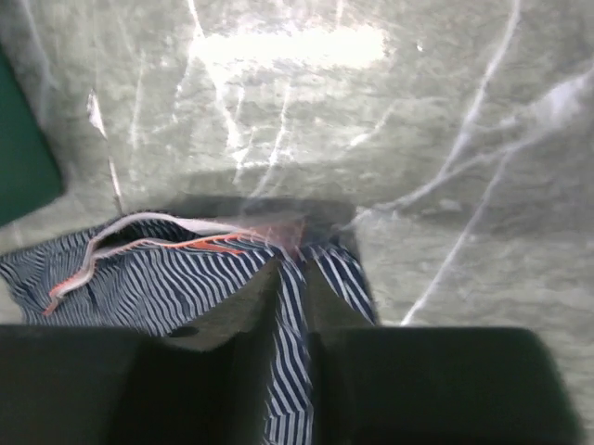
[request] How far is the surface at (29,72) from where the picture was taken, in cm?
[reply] The depth is 22.1 centimeters.
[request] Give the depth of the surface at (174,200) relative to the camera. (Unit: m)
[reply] It's about 0.220 meters away.
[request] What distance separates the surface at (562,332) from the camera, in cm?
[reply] Approximately 16.6 centimeters.
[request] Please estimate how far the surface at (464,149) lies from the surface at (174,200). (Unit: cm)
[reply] It comes to 16.1 centimeters.
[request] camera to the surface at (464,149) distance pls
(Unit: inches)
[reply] Looks like 5.9 inches.
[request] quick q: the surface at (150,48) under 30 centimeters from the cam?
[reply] yes
